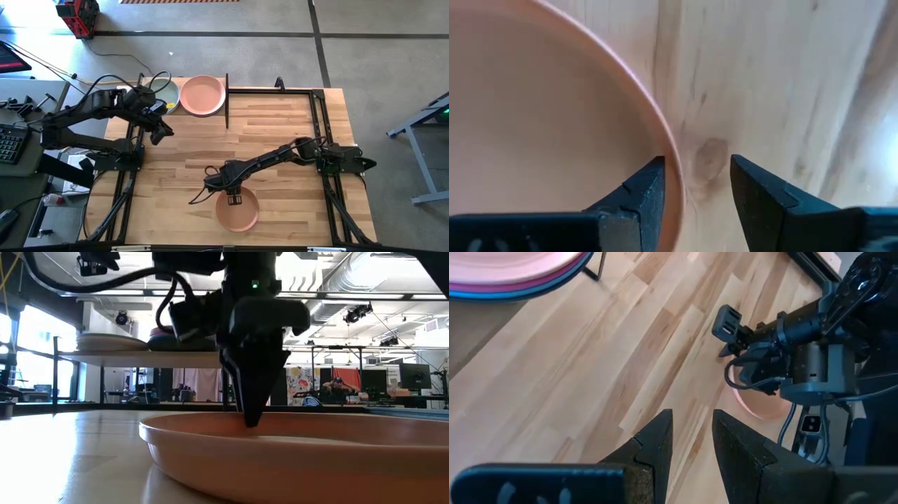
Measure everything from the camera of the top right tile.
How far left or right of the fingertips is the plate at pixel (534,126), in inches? 3.2 in left
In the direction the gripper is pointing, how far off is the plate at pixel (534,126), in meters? 0.008 m
